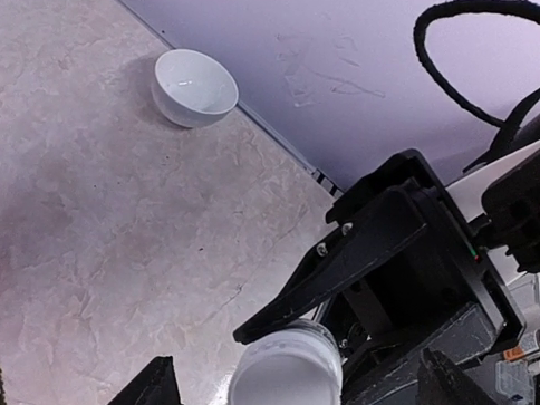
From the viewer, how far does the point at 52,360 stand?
0.301 m

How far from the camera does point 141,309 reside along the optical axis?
1.226ft

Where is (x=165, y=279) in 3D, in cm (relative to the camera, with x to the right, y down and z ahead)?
(-11.1, 8.2, 40.6)

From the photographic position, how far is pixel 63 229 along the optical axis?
0.367 meters

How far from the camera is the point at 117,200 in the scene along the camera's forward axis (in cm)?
42.0

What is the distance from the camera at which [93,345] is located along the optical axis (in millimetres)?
329

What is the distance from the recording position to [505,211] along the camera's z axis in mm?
109

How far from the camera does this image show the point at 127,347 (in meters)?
0.347

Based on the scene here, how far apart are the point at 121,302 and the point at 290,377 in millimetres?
319

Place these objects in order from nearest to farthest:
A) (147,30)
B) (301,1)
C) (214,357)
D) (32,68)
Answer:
(214,357) → (32,68) → (301,1) → (147,30)

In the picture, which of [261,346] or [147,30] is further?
[147,30]

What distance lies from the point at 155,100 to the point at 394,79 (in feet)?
1.137

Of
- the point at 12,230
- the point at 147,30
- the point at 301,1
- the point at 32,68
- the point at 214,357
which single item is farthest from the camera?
the point at 147,30

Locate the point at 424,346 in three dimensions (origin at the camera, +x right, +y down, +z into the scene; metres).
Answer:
(0.052, 0.049, 0.121)

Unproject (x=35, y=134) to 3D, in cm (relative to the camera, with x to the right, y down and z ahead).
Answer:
(-27.2, -7.4, 39.6)

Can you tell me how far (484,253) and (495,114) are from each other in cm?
45.8

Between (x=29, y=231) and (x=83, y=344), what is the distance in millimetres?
123

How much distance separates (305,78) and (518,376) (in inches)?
28.04

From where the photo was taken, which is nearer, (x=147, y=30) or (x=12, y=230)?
(x=12, y=230)

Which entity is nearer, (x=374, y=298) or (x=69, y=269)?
(x=374, y=298)

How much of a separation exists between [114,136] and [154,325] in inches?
9.09

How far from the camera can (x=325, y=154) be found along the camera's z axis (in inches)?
26.96

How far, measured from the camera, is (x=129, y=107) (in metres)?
0.491
